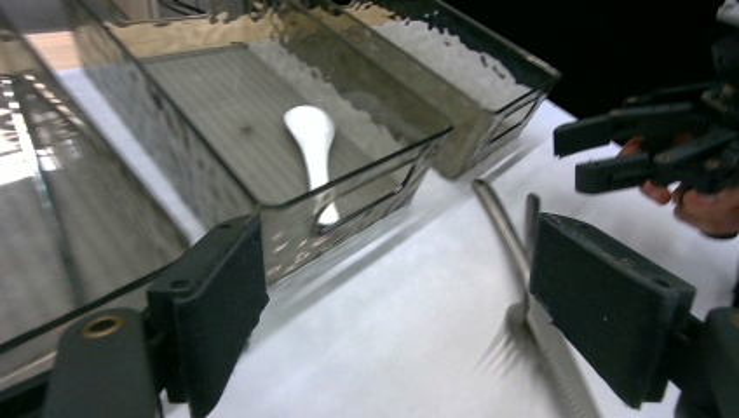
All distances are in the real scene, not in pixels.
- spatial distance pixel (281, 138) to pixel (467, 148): 155 millimeters
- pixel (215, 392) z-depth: 71 millimeters
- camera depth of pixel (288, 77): 365 millimeters
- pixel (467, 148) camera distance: 315 millimeters
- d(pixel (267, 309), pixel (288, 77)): 238 millimeters
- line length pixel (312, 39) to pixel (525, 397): 309 millimeters
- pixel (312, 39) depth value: 321 millimeters
